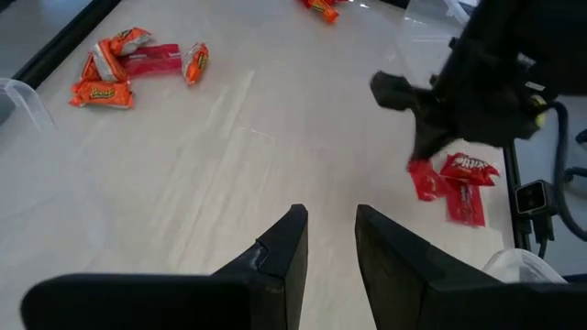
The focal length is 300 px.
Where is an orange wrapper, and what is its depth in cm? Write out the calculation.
Pixel: (131, 38)
Edge pixels: (124, 30), (135, 50)
Apparent size = √((135 - 124)² + (50 - 30)²) = 23 px
True size ≈ 3.4 cm
Depth = focal length · true size / apparent size = 300 · 3.4 / 23 = 44.3 cm
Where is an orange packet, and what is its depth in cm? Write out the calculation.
Pixel: (111, 94)
Edge pixels: (75, 93), (131, 95)
Apparent size = √((131 - 75)² + (95 - 93)²) = 56 px
True size ≈ 7.4 cm
Depth = focal length · true size / apparent size = 300 · 7.4 / 56 = 39.6 cm
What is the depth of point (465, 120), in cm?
28.2
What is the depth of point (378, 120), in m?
0.495
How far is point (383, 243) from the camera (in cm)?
7.5
